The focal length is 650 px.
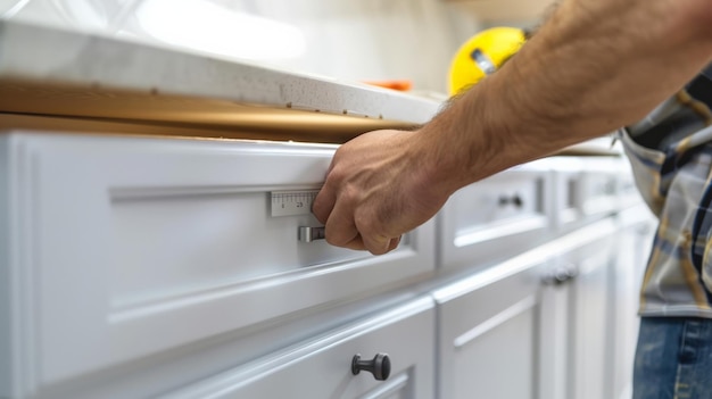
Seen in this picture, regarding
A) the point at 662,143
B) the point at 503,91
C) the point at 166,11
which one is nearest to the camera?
the point at 503,91

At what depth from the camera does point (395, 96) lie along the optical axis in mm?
600

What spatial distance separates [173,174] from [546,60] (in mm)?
233

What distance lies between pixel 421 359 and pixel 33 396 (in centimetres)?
40

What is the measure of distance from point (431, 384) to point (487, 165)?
0.30 m

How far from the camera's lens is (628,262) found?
1.45 metres

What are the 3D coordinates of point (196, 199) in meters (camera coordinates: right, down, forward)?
(-0.10, 0.00, 0.40)

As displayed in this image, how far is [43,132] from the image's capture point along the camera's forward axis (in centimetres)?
32

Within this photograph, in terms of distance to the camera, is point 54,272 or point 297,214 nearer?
point 54,272

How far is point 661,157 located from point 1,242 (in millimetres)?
682

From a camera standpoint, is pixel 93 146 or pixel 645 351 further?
pixel 645 351

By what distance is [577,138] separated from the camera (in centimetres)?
43

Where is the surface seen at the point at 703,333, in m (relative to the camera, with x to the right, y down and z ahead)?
(0.38, 0.15, 0.72)

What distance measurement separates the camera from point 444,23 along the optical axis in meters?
1.75

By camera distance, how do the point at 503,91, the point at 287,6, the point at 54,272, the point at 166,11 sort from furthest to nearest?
the point at 287,6, the point at 166,11, the point at 503,91, the point at 54,272

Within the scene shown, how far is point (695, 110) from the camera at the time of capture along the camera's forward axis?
28.1 inches

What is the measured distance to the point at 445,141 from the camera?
0.46 meters

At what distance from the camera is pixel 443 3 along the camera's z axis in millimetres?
1756

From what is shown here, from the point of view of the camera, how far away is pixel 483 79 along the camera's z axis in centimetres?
46

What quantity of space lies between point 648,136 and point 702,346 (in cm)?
24

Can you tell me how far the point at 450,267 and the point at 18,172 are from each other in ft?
1.65

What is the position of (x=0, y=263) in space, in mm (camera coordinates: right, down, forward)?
(-173, 31, 316)
